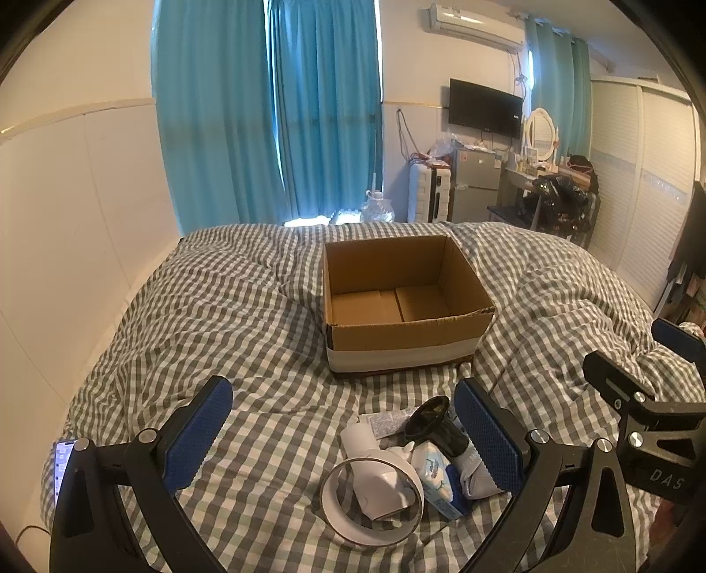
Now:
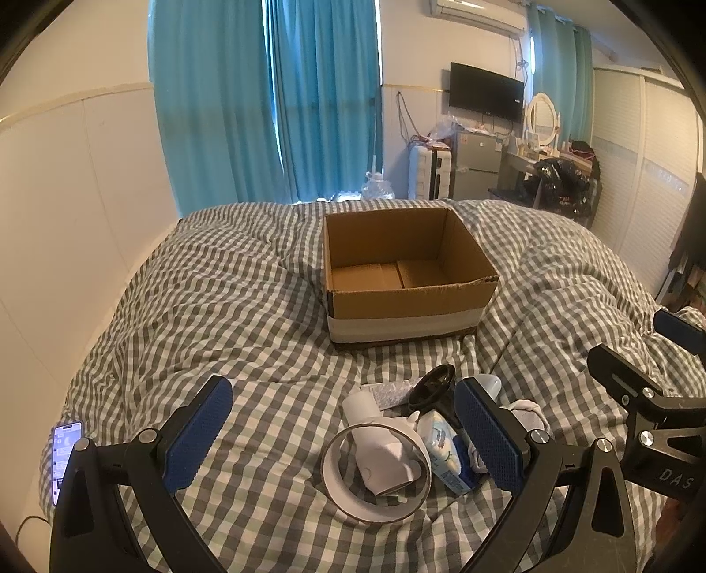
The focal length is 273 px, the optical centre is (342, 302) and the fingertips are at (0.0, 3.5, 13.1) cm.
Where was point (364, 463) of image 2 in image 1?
[361, 491]
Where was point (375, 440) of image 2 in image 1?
[371, 471]
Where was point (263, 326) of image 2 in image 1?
[264, 357]
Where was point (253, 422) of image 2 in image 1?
[256, 452]
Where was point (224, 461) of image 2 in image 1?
[228, 489]
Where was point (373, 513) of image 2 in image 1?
[369, 537]
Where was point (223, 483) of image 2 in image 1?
[228, 509]
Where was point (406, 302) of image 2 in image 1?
[404, 334]
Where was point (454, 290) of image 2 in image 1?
[451, 322]
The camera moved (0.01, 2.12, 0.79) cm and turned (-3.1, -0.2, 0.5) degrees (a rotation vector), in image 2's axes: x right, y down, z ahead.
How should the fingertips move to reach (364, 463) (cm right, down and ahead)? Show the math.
In image 1: (361, 491)
Lens distortion: too large to triangulate
Estimated depth ≈ 19.9 cm
Right of the camera ≈ 1.8 cm
Down from the camera ≈ 13.5 cm
From the fingertips = (right, down, depth) - fingertips = (1.8, 13.5, 19.9) - (0.0, 3.5, 13.1) = (1.8, 10.0, 6.8) cm
Is that point where the fingertips would close? no
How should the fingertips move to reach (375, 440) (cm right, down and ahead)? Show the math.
In image 1: (371, 471)
Lens distortion: too large to triangulate
Estimated depth ≈ 21.1 cm
Right of the camera ≈ 2.8 cm
Down from the camera ≈ 11.9 cm
From the fingertips = (right, down, depth) - fingertips = (2.8, 11.9, 21.1) - (0.0, 3.5, 13.1) = (2.8, 8.4, 8.0) cm
Is that point where the fingertips would close? no
